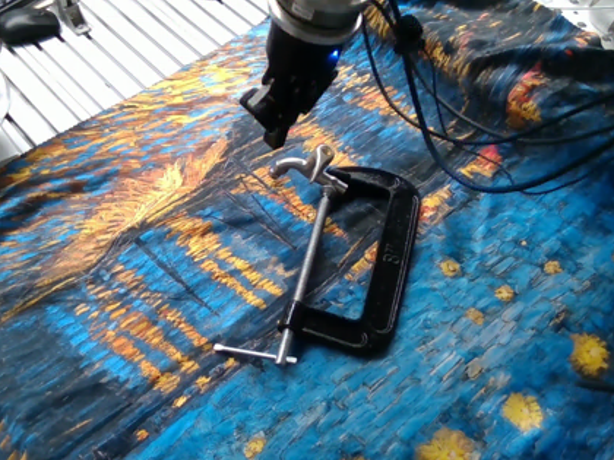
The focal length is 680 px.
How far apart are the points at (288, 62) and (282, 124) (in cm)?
9.8
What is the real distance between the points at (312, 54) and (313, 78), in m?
0.06
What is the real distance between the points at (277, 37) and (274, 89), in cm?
5.4
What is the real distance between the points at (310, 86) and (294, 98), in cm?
2.1
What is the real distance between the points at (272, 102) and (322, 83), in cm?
6.1
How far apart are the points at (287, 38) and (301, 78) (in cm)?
6.5
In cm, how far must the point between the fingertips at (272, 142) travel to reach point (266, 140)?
1.7
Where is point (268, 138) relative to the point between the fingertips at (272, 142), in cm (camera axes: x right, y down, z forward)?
-0.5, -0.2, -2.0
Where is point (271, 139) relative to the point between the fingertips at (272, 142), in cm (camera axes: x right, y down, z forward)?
-0.2, 0.0, -2.2
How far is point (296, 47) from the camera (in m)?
0.64
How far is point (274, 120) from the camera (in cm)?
71.7
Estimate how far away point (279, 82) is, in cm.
67.2
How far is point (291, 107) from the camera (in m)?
0.71
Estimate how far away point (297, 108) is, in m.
0.73
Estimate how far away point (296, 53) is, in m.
0.64
